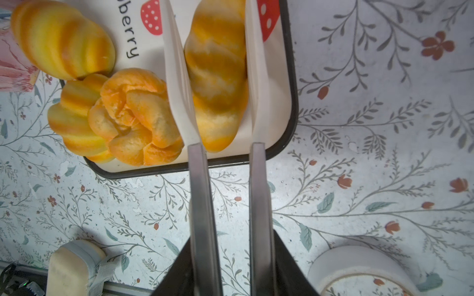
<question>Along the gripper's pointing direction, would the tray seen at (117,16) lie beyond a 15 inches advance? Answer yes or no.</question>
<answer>no</answer>
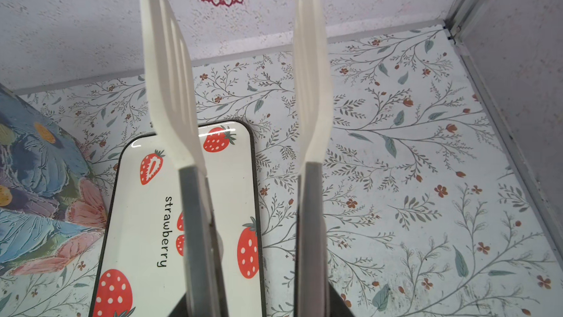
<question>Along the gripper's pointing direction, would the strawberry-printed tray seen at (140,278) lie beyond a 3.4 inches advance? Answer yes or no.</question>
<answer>yes</answer>
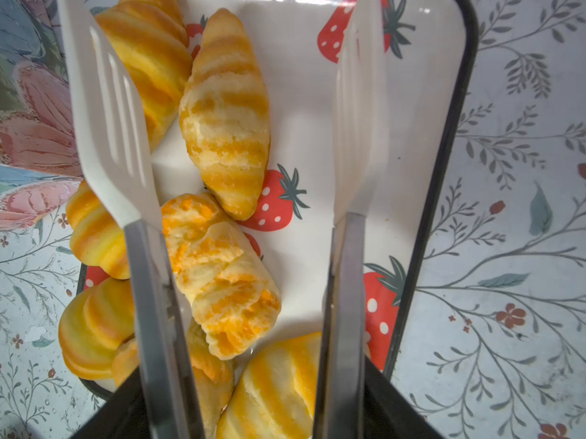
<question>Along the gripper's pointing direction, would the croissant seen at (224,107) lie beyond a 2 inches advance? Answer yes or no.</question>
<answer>yes</answer>
